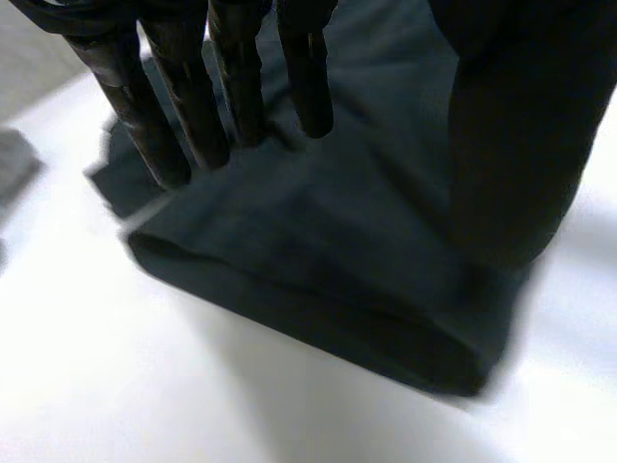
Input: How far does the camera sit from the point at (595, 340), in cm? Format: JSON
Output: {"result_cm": 17.0}
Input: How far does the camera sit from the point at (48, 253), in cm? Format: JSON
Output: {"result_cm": 31.4}
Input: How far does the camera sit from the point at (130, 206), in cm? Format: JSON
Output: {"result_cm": 31.7}
